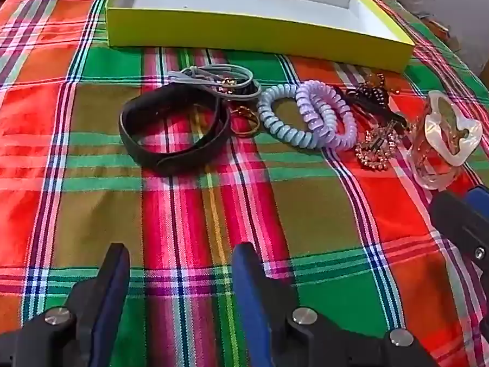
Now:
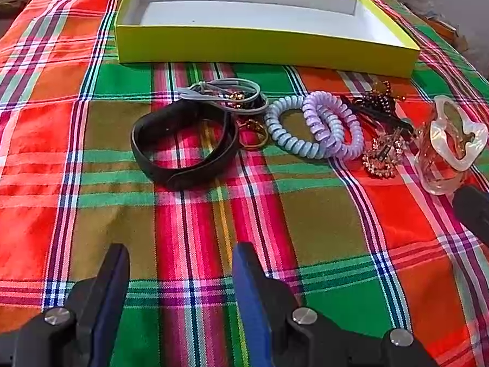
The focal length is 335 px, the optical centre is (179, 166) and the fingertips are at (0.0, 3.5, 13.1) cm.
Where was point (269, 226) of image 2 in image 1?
[260, 215]
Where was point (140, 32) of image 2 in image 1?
[131, 15]
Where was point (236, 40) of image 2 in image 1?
[229, 27]
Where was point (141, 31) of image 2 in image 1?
[132, 13]
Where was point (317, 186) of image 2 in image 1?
[309, 176]
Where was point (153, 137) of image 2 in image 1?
[142, 121]
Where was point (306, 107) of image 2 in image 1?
[300, 95]
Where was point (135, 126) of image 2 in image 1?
[124, 109]
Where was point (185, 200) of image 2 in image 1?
[173, 185]
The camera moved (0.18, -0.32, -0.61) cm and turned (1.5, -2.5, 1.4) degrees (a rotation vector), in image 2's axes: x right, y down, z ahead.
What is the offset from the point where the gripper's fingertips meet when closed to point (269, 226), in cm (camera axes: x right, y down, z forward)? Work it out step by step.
Same point in image 1: (260, 215)
Lens distortion: small
Corrected for the turn = (260, 215) rotated by (-1.5, 2.5, -1.4) degrees = (277, 222)
Parallax in x = 277 - 269 = 8 px, too small to triangulate
Depth: about 16.2 cm
Right of the camera: about 4.5 cm
Down from the camera: about 3.0 cm
Offset = (right, down, depth) - fingertips = (4.5, 3.0, 16.2) - (0.0, 3.5, 13.1) = (4.5, -0.5, 3.1) cm
Between the fingers? no
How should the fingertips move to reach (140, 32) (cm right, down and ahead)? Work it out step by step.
Same point in image 1: (131, 15)
Lens distortion: too large to triangulate
Depth: about 24.2 cm
Right of the camera: about -3.0 cm
Down from the camera: about -10.3 cm
Offset = (right, down, depth) - fingertips = (-3.0, -10.3, 24.2) - (0.0, 3.5, 13.1) = (-3.0, -13.8, 11.1) cm
Between the fingers? no
